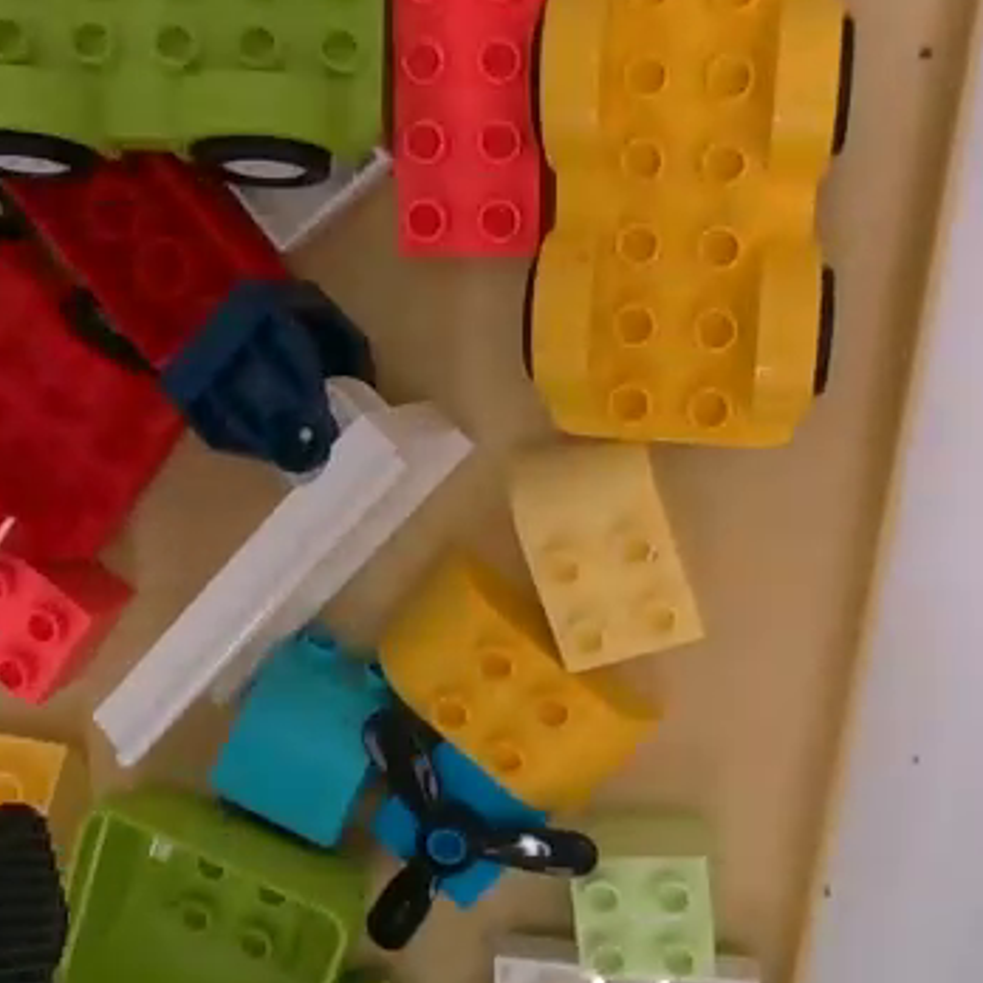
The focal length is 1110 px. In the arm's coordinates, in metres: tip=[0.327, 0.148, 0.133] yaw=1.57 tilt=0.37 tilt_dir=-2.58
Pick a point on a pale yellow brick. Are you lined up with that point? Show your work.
Pale yellow brick: at (603, 557)
Spot straight below the gripper: (715, 507)
Error right in the picture ≈ -0.023 m
Error up in the picture ≈ -0.008 m
Picture right, in the arm's axes = (cos(yaw), sin(yaw)) = (cos(1.57), sin(1.57)) = (0.001, 1.000)
Picture up, in the arm's axes = (-sin(yaw), cos(yaw)) = (-1.000, 0.001)
Move = error right * picture right + error up * picture up = -0.023 * (0.001, 1.000) + (-0.008) * (-1.000, 0.001) = (0.008, -0.023) m
Goal = tip + move = (0.327, 0.148) + (0.008, -0.023) = (0.335, 0.125) m
Length of the move = sqrt(0.008^2 + (-0.023)^2) = 0.024 m
Lined up (within 0.02 m)? 0.024 >= 0.02, so no
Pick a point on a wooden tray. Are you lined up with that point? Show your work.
Wooden tray: at (800, 591)
Spot straight below the gripper: (715, 507)
Error right in the picture ≈ 0.019 m
Error up in the picture ≈ -0.019 m
Picture right, in the arm's axes = (cos(yaw), sin(yaw)) = (cos(1.57), sin(1.57)) = (0.001, 1.000)
Picture up, in the arm's axes = (-sin(yaw), cos(yaw)) = (-1.000, 0.001)
Move = error right * picture right + error up * picture up = 0.019 * (0.001, 1.000) + (-0.019) * (-1.000, 0.001) = (0.019, 0.019) m
Goal = tip + move = (0.327, 0.148) + (0.019, 0.019) = (0.346, 0.167) m
Length of the move = sqrt(0.019^2 + 0.019^2) = 0.027 m
Lined up (within 0.02 m)? 0.027 >= 0.02, so no
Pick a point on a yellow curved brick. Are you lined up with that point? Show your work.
Yellow curved brick: at (507, 690)
Spot straight below the gripper: (715, 507)
Error right in the picture ≈ -0.044 m
Error up in the picture ≈ -0.039 m
Picture right, in the arm's axes = (cos(yaw), sin(yaw)) = (cos(1.57), sin(1.57)) = (0.001, 1.000)
Picture up, in the arm's axes = (-sin(yaw), cos(yaw)) = (-1.000, 0.001)
Move = error right * picture right + error up * picture up = -0.044 * (0.001, 1.000) + (-0.039) * (-1.000, 0.001) = (0.039, -0.044) m
Goal = tip + move = (0.327, 0.148) + (0.039, -0.044) = (0.366, 0.104) m
Length of the move = sqrt(0.039^2 + (-0.044)^2) = 0.059 m
Lined up (within 0.02 m)? 0.059 >= 0.02, so no
